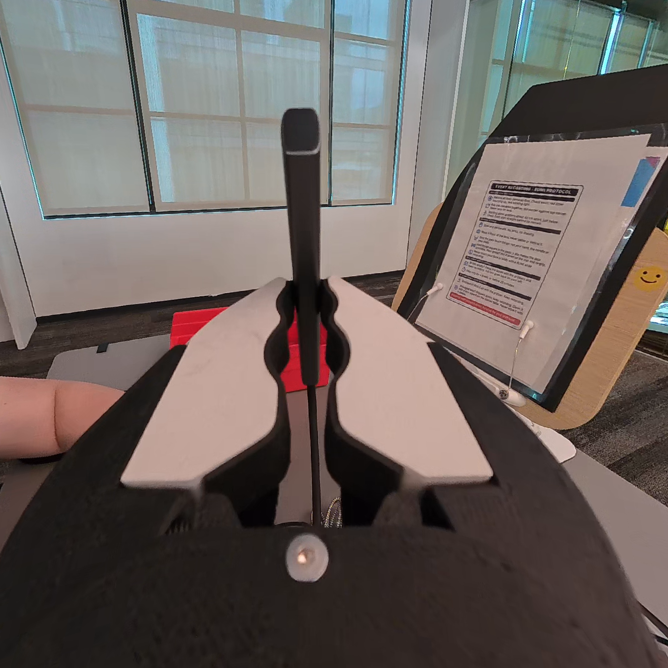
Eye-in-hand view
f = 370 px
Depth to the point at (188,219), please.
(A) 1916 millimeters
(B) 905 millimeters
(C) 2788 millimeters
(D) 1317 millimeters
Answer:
(C) 2788 millimeters
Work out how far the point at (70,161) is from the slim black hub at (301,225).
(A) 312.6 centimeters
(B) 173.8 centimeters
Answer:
(A) 312.6 centimeters
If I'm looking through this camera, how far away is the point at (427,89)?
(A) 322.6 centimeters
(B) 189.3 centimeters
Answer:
(A) 322.6 centimeters
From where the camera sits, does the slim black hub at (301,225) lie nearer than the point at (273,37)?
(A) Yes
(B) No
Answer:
(A) Yes
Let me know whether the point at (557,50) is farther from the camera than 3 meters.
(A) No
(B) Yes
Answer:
(B) Yes
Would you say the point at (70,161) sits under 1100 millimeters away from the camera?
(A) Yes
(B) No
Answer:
(B) No
